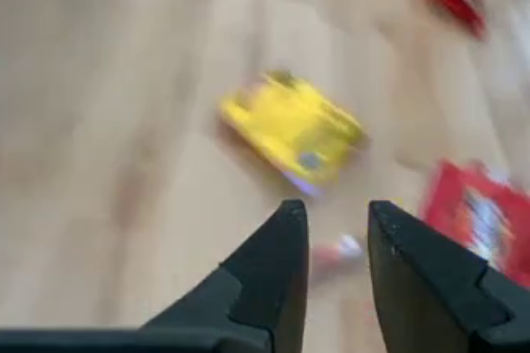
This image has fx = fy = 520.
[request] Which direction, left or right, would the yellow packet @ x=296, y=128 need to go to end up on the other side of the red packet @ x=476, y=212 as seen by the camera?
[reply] right
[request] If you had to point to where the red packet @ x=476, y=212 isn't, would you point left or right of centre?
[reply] left
